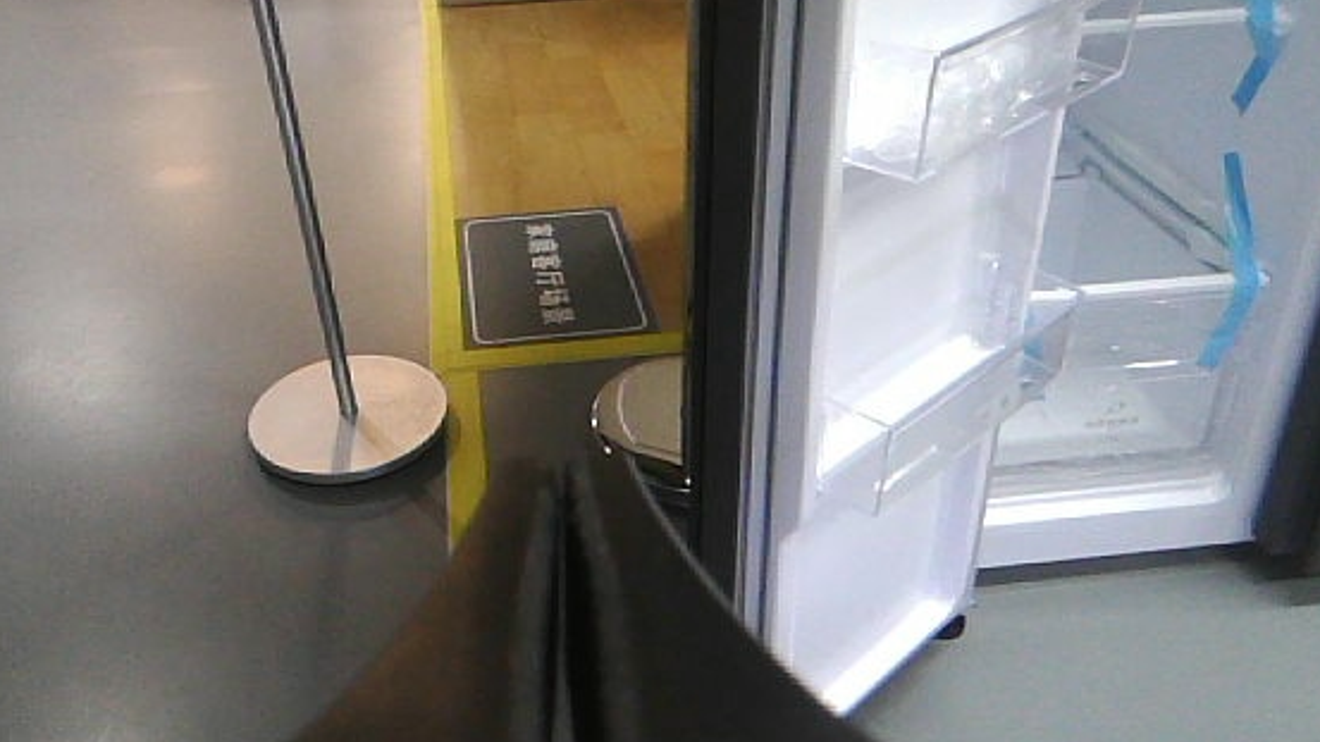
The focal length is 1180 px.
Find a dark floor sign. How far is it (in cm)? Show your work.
Location: (545, 275)
Edge pixels: (464, 283), (633, 269)
Apparent size = √((633 - 464)² + (283 - 269)²) = 170 px
Physical size ≈ 28.7 cm
Depth = focal length · physical size / apparent size = 1180 · 28.7 / 170 = 199.2 cm
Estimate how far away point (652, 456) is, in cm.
150.7
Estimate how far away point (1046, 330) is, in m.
1.042
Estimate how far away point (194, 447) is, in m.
1.621
